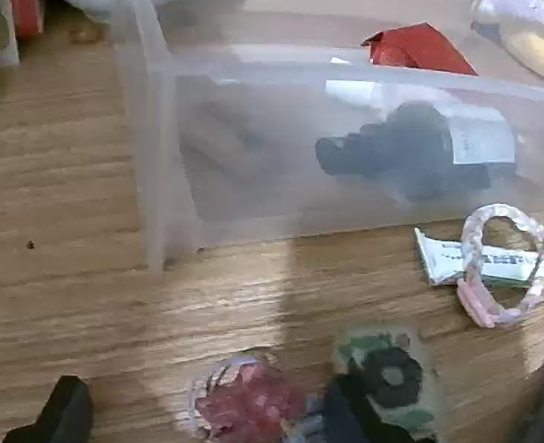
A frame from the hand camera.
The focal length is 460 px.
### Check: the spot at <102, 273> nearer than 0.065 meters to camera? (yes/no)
no

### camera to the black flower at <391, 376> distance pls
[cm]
11.9 centimeters

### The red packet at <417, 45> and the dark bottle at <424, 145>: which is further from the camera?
the red packet

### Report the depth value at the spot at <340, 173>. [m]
0.145 meters

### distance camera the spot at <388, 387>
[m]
0.117 meters

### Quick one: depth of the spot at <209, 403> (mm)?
121 millimeters

